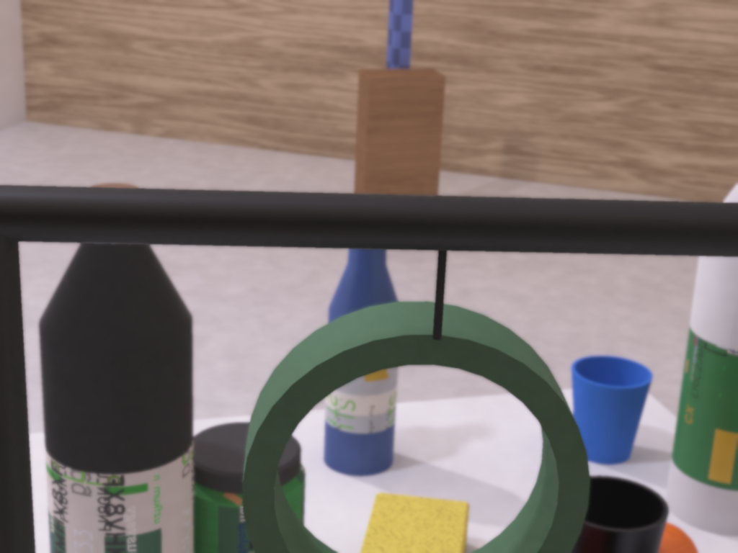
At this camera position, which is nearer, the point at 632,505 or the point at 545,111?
the point at 632,505

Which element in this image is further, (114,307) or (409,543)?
(409,543)

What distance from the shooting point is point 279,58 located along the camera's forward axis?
4.528 metres

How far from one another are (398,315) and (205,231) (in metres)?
0.061

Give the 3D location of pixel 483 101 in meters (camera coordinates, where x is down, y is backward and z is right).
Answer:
(-0.612, -4.347, 0.401)

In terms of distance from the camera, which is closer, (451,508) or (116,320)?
(116,320)

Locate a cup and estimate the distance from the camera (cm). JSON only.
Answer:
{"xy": [609, 405], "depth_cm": 104.9}

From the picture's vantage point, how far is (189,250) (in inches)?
138.42

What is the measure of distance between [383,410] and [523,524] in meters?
0.672

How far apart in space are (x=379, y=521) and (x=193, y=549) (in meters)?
0.172

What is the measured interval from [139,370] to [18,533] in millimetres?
373

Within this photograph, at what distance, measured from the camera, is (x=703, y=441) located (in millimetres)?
961

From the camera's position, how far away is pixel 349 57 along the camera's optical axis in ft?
14.588

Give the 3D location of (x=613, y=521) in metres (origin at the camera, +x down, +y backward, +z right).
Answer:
(0.164, -0.831, 0.163)

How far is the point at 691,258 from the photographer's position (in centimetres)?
364.6

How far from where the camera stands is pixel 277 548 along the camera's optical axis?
0.335 m

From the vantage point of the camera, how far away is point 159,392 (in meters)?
0.706

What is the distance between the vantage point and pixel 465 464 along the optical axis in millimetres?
1067
